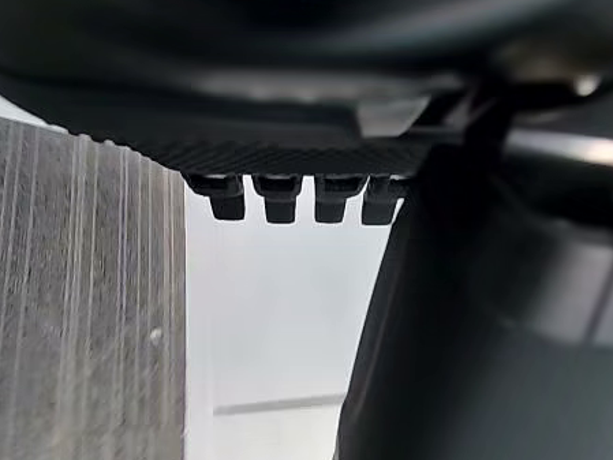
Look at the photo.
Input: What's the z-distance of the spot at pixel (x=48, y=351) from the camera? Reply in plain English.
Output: The camera sees the spot at pixel (x=48, y=351) at a depth of 52.5 centimetres.
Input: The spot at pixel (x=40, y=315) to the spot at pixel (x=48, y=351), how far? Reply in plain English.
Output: The straight-line distance between the spot at pixel (x=40, y=315) and the spot at pixel (x=48, y=351) is 4.9 centimetres.
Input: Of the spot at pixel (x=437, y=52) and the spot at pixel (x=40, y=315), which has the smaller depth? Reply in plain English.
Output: The spot at pixel (x=437, y=52) and the spot at pixel (x=40, y=315) differ in depth, and the closer of them is the spot at pixel (x=437, y=52).
